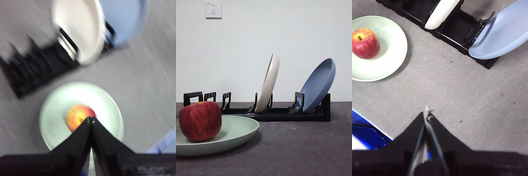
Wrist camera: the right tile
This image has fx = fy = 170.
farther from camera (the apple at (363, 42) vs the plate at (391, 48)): the plate
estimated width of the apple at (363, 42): 69 millimeters
